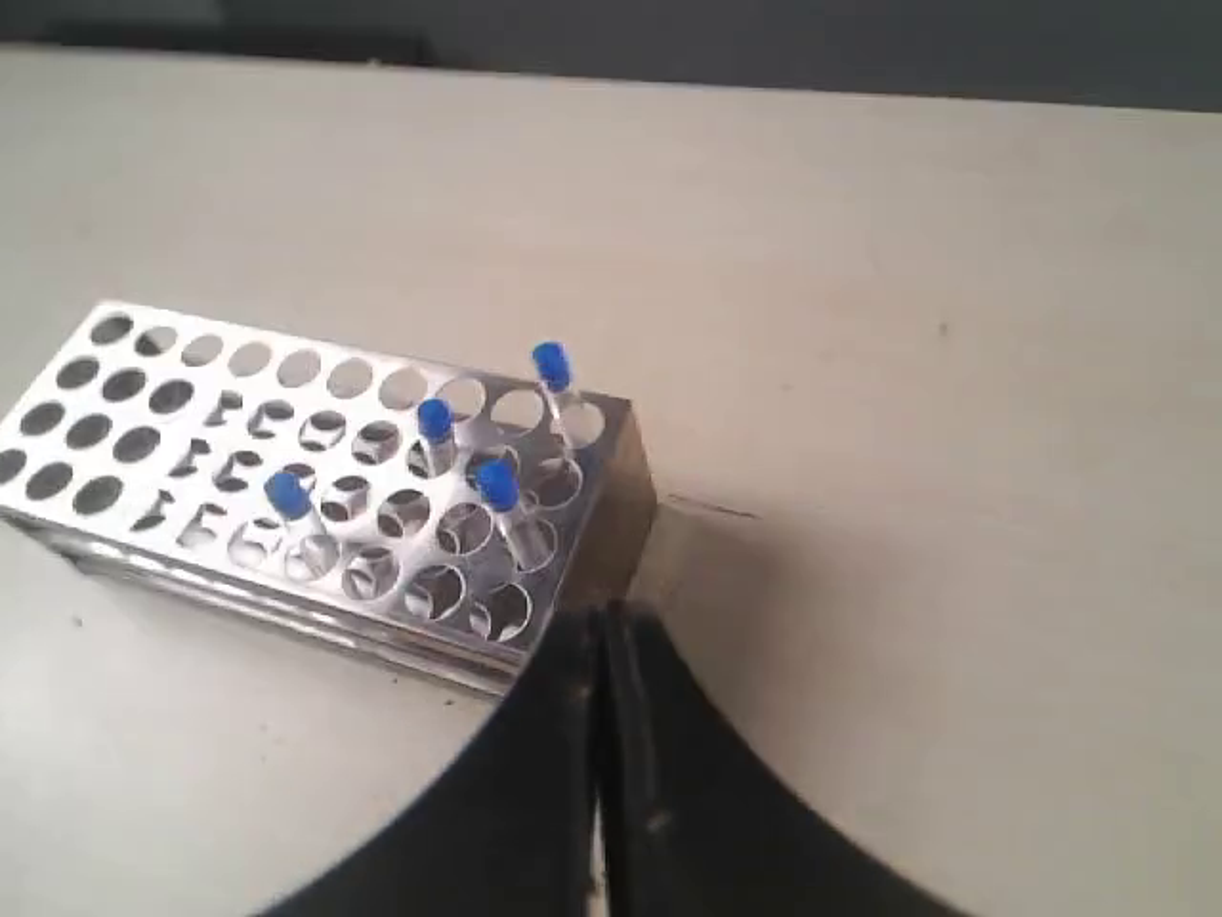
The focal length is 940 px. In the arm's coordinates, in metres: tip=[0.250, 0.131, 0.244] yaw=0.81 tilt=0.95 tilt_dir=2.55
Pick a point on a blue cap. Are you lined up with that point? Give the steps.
Blue cap: at (548, 358)
Going straight down, the gripper lands at: (758, 906)
Error right in the picture ≈ -0.055 m
Error up in the picture ≈ 0.173 m
Picture right, in the arm's axes = (cos(yaw), sin(yaw)) = (cos(0.81), sin(0.81)) = (0.689, 0.724)
Picture up, in the arm's axes = (-sin(yaw), cos(yaw)) = (-0.724, 0.689)
Move = error right × picture right + error up × picture up = -0.055 × (0.689, 0.724) + 0.173 × (-0.724, 0.689) = (-0.163, 0.079) m
New position = tip + move = (0.250, 0.131) + (-0.163, 0.079) = (0.087, 0.210) m
Length of the move = √((-0.163)² + 0.079²) = 0.181 m
Lined up (within 0.02 m)? 0.181 ≥ 0.02, so no
